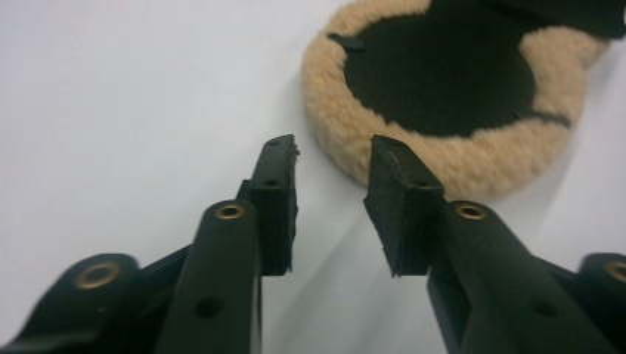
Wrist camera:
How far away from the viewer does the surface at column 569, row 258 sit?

Roughly 133 mm.

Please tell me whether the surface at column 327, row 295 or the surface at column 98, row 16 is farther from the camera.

It would be the surface at column 98, row 16.

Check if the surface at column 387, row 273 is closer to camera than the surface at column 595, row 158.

yes

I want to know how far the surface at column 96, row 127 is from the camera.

That's 180 mm.

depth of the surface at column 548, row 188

152 mm from the camera.

